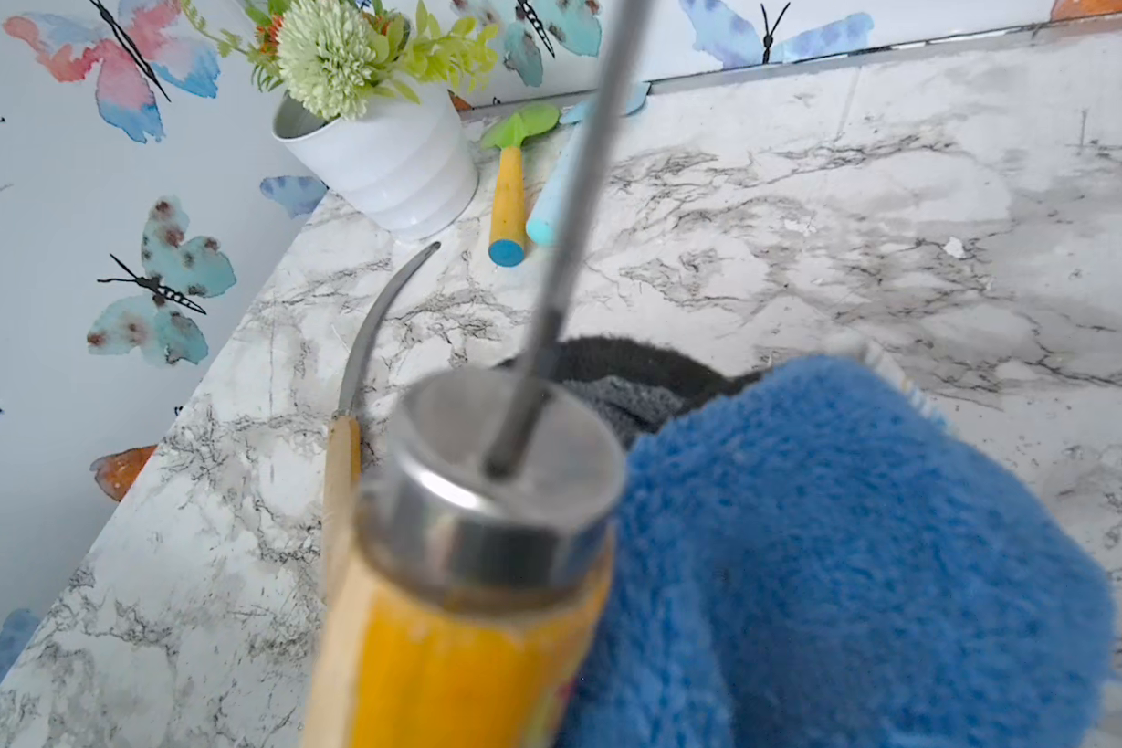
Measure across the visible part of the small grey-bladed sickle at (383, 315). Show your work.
Real size ≈ 13.1 cm
Opposite edges: (338, 401), (416, 254)
Size in the image = √((416 − 338)² + (401 − 254)²) = 166 px
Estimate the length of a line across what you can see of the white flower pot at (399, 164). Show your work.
Real size ≈ 12.1 cm
Opposite edges: (311, 170), (472, 158)
Size in the image = √((472 − 311)² + (170 − 158)²) = 161 px
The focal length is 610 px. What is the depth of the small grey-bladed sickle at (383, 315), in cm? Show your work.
Depth = focal length × real size / size in the image = 610 × 13.1 / 166 = 48.1 cm
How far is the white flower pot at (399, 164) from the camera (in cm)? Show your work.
Depth = focal length × real size / size in the image = 610 × 12.1 / 161 = 45.8 cm
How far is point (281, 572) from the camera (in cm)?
40.1
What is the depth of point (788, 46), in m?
0.454
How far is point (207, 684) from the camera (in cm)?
38.2
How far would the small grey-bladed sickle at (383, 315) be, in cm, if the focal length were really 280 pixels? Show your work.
Depth = focal length × real size / size in the image = 280 × 13.1 / 166 = 22.1 cm
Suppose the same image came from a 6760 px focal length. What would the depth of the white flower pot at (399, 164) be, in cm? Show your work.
Depth = focal length × real size / size in the image = 6760 × 12.1 / 161 = 508.0 cm
